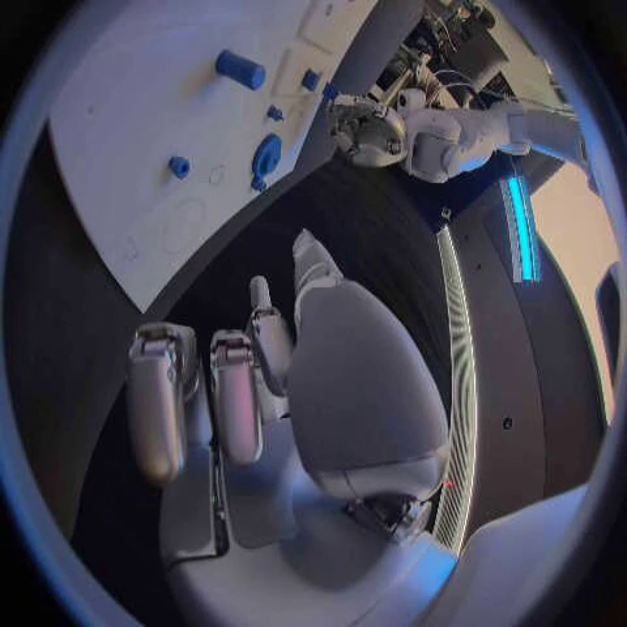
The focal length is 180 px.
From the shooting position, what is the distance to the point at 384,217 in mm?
1537

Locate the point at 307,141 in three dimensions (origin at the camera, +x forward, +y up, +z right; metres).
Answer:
(0.339, 0.324, -0.003)

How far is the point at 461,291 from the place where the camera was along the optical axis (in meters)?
1.60

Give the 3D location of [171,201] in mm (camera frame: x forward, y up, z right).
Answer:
(126, 86, -132)

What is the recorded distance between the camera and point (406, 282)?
4.432 feet

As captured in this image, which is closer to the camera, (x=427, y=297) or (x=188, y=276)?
(x=188, y=276)

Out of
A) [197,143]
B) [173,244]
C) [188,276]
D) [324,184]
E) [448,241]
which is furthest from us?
[448,241]

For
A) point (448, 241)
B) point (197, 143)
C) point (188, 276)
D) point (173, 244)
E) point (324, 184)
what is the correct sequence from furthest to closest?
point (448, 241), point (324, 184), point (188, 276), point (173, 244), point (197, 143)

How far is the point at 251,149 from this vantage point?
0.19 metres

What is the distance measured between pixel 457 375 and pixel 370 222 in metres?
1.35

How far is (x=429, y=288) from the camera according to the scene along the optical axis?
157.4 centimetres

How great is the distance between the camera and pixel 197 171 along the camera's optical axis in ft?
0.44

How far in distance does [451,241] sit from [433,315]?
1.57 m

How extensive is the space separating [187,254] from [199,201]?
6.7cm

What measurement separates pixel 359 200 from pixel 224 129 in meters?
1.51

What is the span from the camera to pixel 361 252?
114.9 centimetres

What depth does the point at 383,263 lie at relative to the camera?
1250 mm

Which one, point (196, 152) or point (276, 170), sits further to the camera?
point (276, 170)

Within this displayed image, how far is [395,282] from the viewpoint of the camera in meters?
1.25

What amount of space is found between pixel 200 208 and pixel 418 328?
1476 millimetres

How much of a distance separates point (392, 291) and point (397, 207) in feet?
4.06

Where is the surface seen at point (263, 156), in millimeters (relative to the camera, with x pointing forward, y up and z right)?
(209, 181, -65)

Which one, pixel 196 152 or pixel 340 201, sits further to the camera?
pixel 340 201
